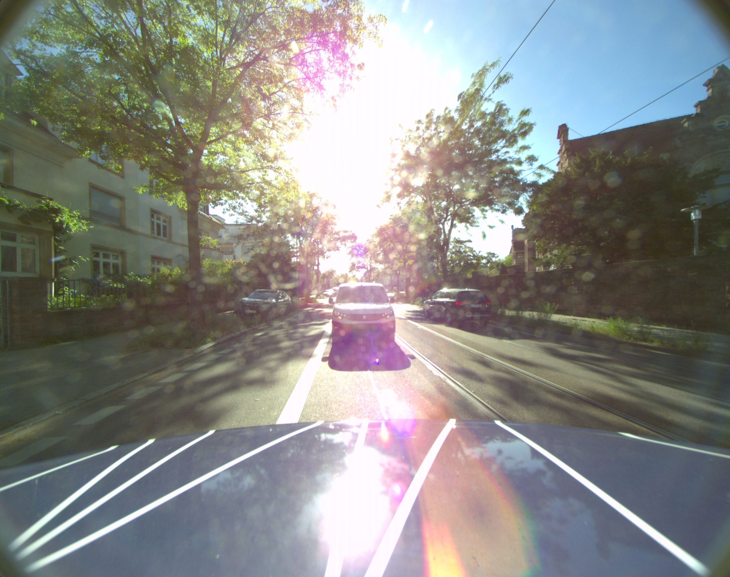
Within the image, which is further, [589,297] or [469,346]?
[589,297]

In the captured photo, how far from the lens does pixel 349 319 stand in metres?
6.60

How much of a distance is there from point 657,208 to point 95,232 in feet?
91.8

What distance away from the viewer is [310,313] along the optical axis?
1808cm

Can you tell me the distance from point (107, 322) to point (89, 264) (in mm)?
7418

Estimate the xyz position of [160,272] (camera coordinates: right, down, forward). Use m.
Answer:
(-13.06, -1.21, 16.27)

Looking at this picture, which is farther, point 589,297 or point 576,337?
point 589,297

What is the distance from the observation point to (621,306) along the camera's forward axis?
32.5 feet

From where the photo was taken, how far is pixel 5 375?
495cm

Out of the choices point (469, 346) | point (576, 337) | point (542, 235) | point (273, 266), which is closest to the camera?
point (469, 346)

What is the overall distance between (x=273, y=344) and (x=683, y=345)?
10.5 m

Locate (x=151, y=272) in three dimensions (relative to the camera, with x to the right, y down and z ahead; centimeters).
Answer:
(-1441, -128, 1716)

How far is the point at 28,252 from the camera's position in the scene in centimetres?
1063

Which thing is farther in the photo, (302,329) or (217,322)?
(302,329)

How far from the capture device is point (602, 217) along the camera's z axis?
1313 cm

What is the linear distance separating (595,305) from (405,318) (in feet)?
27.4

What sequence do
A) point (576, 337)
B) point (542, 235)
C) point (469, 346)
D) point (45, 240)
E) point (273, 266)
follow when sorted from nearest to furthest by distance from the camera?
point (469, 346)
point (576, 337)
point (45, 240)
point (542, 235)
point (273, 266)

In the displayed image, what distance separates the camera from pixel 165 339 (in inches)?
290

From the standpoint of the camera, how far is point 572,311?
12.1 metres

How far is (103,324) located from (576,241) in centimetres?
2475

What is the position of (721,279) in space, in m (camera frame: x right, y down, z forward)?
(10.00, -0.33, 7.23)

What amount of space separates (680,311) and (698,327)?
0.63 metres

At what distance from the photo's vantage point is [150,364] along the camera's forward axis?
19.4ft
